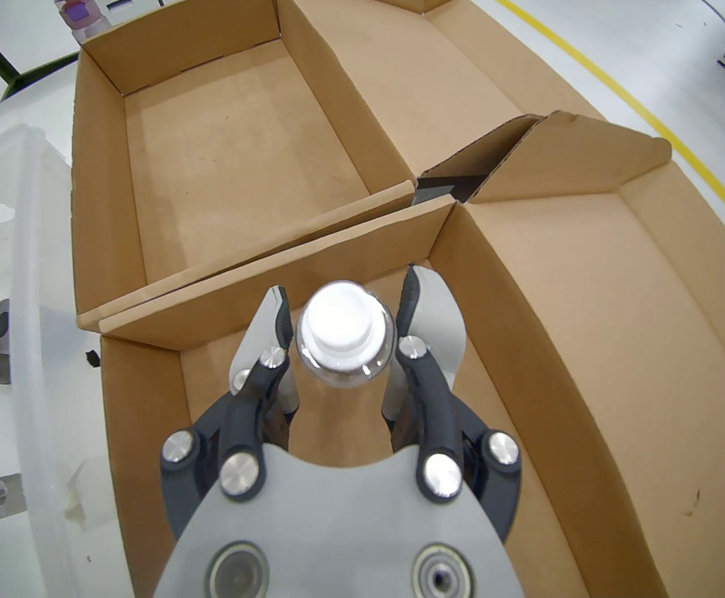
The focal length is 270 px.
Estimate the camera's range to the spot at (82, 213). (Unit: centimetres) Looks like 17.7 centimeters.
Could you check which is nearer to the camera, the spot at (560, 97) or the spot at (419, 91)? The spot at (419, 91) is closer.
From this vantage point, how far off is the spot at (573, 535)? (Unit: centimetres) Depth: 14.3 centimeters.
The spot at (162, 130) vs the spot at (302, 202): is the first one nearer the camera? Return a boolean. False
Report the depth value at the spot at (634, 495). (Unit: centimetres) Around 10.5 centimeters.
